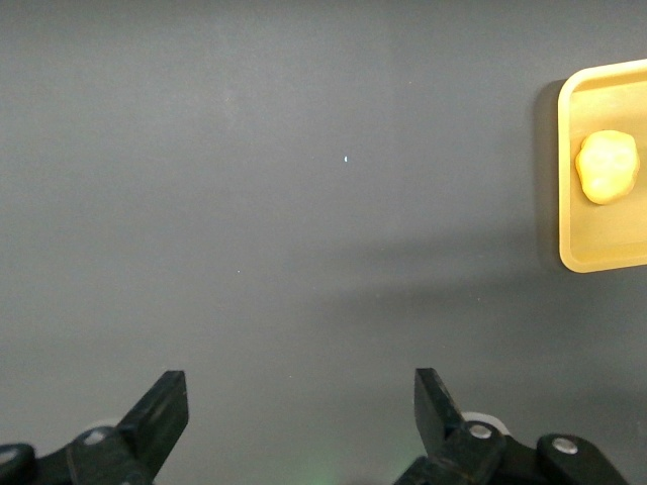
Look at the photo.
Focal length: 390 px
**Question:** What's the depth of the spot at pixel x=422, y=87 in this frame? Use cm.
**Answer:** 50.2

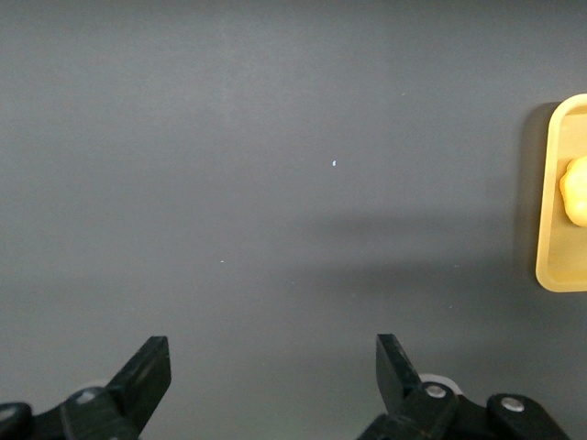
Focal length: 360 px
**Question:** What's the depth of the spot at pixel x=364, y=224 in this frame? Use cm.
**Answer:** 50.7

